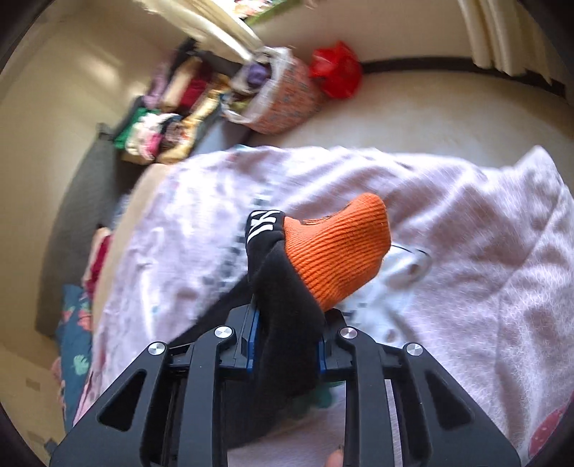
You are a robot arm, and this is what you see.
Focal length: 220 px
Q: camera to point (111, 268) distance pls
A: The camera is 852 mm from point (111, 268).
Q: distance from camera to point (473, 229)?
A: 95 mm from the camera.
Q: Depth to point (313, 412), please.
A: Point (313, 412) sits about 110 mm away.
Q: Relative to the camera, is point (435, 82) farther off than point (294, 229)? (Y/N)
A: Y
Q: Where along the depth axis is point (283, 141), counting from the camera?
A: Estimated at 1206 mm.
